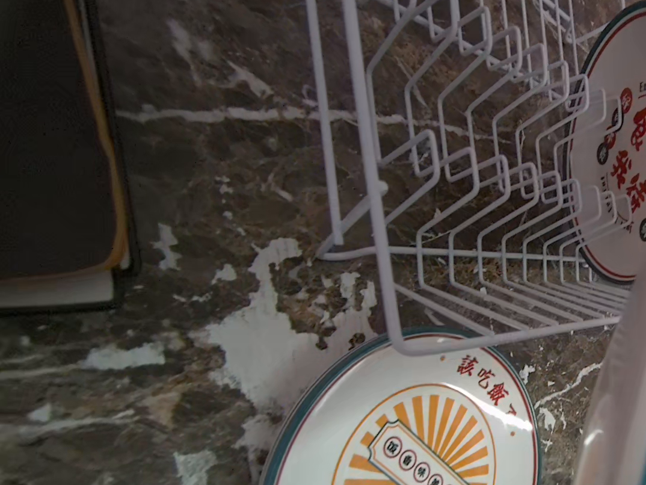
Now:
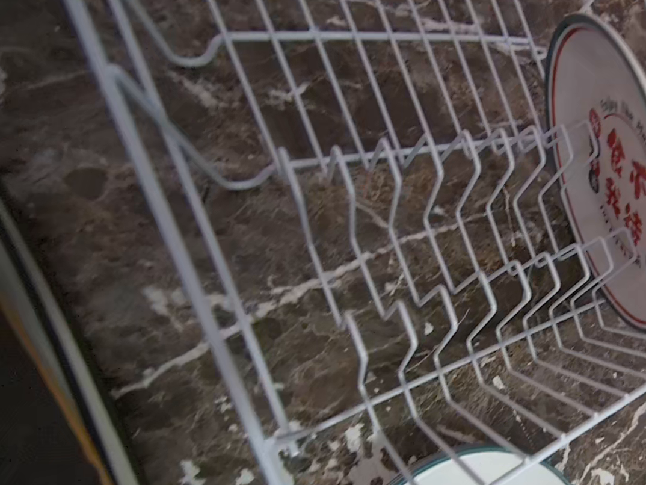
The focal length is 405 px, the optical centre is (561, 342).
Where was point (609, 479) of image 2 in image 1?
[551, 422]
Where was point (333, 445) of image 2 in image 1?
[326, 282]
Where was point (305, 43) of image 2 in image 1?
out of view
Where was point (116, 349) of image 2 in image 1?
[118, 64]
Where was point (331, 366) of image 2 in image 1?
[342, 203]
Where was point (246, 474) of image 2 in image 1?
[229, 270]
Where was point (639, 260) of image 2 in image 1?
[631, 226]
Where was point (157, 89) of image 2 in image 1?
out of view
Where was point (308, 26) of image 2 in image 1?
out of view
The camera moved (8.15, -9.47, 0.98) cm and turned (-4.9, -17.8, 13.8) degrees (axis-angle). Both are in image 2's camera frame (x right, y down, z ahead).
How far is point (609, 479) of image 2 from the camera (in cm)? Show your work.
In image 1: (551, 422)
Lens distortion: small, but non-square pixels can throw off triangulation
Depth ≈ 37.8 cm
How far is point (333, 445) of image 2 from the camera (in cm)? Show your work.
In image 1: (326, 282)
Lens distortion: small, but non-square pixels can throw off triangulation
Depth ≈ 26.6 cm
